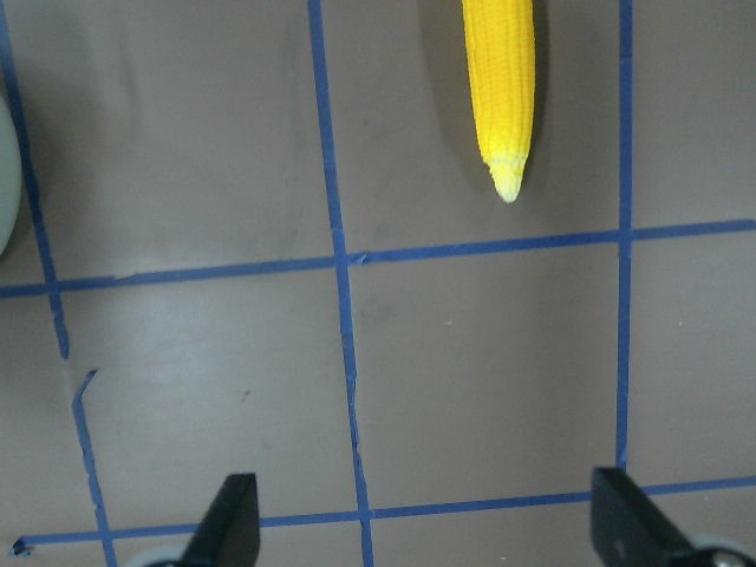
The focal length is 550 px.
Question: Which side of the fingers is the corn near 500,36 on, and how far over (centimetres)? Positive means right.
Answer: 6.9

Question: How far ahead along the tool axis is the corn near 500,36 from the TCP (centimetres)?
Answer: 24.5

